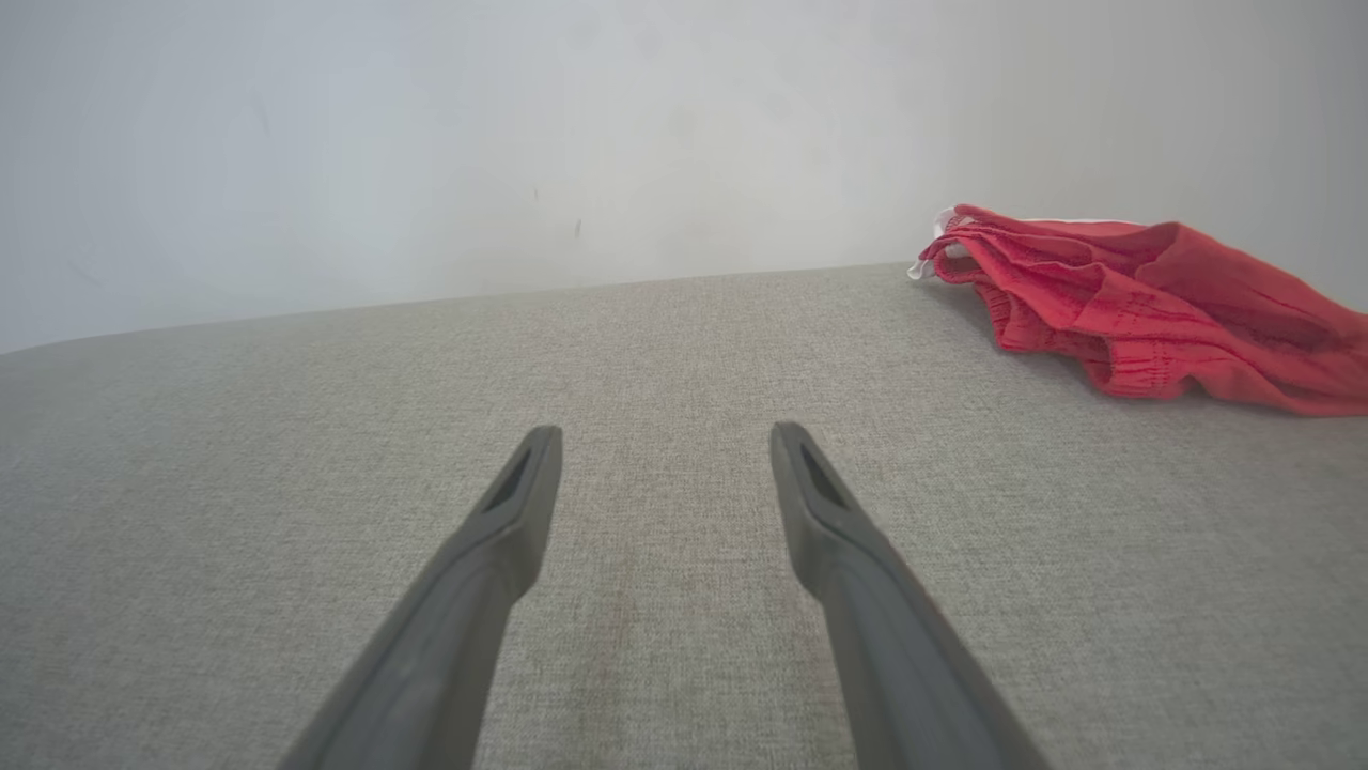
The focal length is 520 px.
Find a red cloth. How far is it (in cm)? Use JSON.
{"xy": [1137, 297], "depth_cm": 19.7}
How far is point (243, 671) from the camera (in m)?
0.15
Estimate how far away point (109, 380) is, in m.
0.30
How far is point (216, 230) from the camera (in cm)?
51.0
